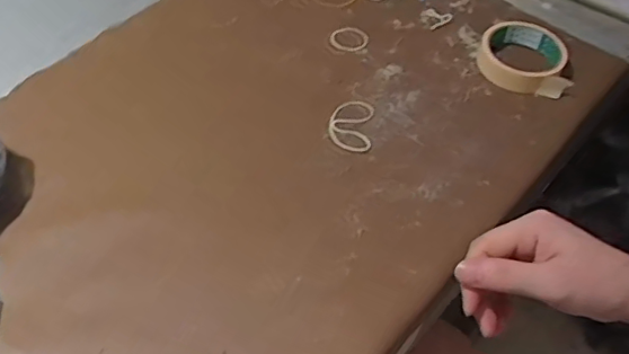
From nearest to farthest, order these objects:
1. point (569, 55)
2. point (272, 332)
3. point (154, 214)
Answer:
point (272, 332)
point (154, 214)
point (569, 55)

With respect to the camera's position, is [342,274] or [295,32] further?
[295,32]

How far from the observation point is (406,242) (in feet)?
1.893

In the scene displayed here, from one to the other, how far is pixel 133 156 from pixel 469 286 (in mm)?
371

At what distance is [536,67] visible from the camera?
722mm

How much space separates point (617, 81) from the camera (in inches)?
29.17

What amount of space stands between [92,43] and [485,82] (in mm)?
432

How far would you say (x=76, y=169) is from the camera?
640 millimetres

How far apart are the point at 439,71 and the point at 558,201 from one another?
68.2 cm

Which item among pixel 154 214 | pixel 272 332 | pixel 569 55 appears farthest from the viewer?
pixel 569 55

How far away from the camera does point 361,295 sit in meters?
0.543

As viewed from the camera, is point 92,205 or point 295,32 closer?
point 92,205

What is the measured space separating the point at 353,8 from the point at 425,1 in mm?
91

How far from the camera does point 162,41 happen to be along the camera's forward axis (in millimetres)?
746

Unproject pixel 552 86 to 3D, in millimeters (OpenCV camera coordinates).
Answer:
(251, -95, 693)

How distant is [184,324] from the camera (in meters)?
0.529

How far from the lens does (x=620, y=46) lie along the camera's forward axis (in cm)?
75.3

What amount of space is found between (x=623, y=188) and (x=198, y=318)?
0.991 meters

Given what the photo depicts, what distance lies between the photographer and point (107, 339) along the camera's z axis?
1.686 ft

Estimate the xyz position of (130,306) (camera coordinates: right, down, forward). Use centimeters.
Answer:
(-15.1, 10.6, 54.1)

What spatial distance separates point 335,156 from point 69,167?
0.845 ft

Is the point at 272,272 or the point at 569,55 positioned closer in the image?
the point at 272,272

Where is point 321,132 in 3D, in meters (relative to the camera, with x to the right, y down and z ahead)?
(0.007, -0.045, 0.662)
